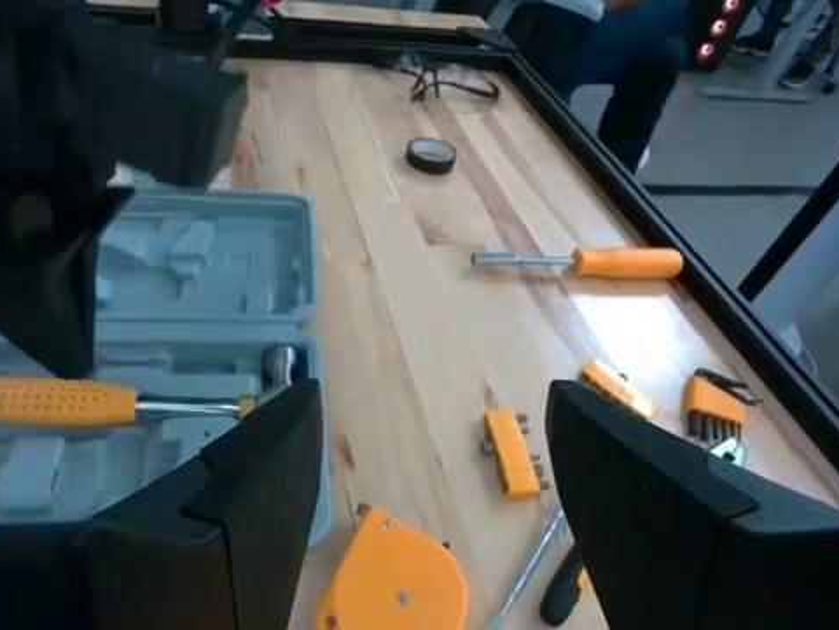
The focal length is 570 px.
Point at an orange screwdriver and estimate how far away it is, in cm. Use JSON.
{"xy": [623, 263], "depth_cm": 43.1}
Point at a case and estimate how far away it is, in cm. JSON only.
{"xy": [208, 286], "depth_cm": 35.3}
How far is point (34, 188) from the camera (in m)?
0.18
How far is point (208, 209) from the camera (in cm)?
39.4
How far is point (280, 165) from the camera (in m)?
0.48
